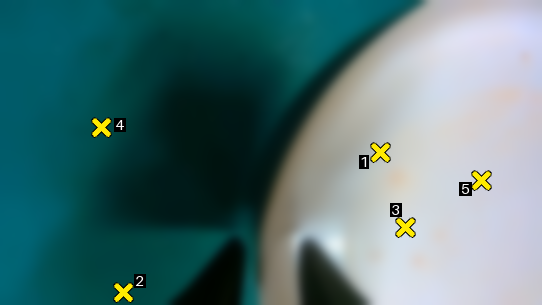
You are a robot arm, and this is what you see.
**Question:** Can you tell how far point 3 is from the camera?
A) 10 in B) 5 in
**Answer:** B

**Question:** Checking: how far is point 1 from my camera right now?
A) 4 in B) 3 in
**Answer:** A

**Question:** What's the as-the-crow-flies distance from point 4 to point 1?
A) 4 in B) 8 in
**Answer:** A

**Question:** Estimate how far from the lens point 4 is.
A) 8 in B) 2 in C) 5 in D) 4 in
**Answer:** D

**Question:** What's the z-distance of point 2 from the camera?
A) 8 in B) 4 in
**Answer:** B

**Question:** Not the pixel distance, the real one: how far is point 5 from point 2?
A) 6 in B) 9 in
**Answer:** A

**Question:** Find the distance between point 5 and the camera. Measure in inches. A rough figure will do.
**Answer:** 5 in

